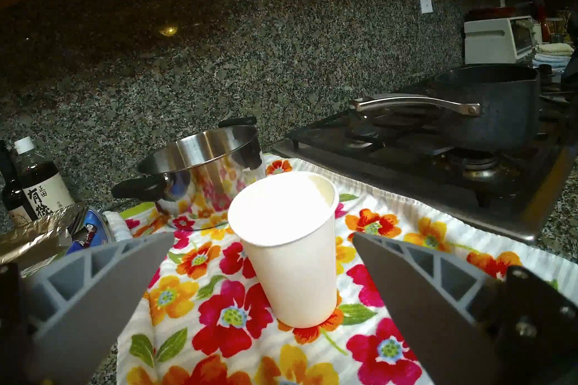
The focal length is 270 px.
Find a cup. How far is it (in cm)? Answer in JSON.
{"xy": [291, 255], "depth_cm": 16.8}
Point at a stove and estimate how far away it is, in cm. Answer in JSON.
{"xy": [506, 191], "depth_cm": 25.6}
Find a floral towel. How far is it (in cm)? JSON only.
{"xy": [209, 366], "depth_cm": 19.5}
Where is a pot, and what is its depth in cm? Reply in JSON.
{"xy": [194, 176], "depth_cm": 33.5}
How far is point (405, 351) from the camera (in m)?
0.168
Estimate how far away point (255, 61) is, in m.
0.640
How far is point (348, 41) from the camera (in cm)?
74.9
